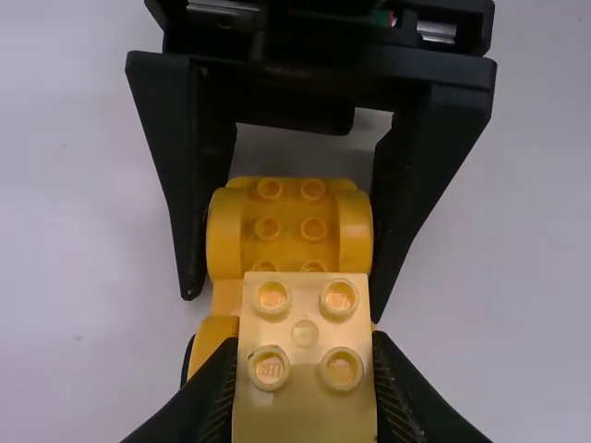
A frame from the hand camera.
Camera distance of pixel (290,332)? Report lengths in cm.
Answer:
8.8 centimetres
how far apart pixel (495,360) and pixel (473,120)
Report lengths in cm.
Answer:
9.2 centimetres
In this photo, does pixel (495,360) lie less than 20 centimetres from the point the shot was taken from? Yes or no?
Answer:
yes
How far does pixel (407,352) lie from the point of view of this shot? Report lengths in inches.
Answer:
5.3 inches
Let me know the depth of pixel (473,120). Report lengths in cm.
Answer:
9.9 centimetres
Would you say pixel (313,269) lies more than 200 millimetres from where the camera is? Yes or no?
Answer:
no
